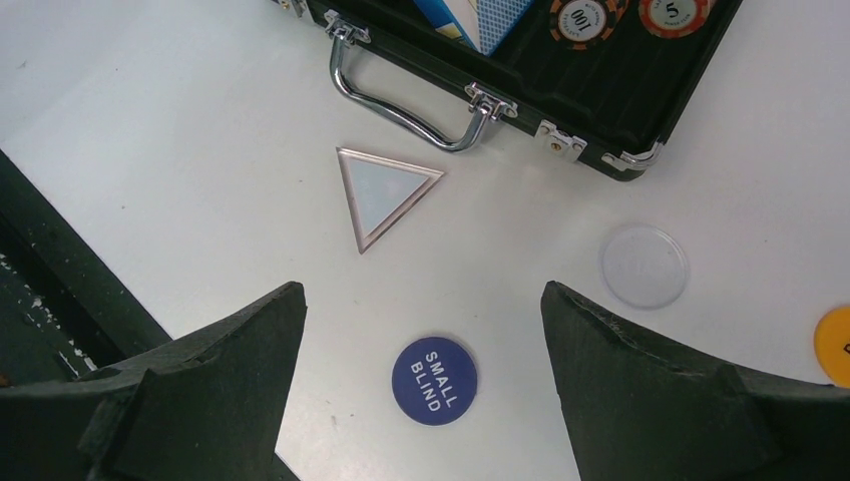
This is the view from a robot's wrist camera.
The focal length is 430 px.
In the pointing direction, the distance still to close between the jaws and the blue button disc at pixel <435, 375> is 0.5 inches.
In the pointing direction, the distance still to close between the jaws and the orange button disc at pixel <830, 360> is 0.6 inches.
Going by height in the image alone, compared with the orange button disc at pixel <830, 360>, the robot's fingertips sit higher.
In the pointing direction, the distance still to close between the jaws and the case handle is 5.3 inches.
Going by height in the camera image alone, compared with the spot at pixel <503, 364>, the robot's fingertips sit higher.
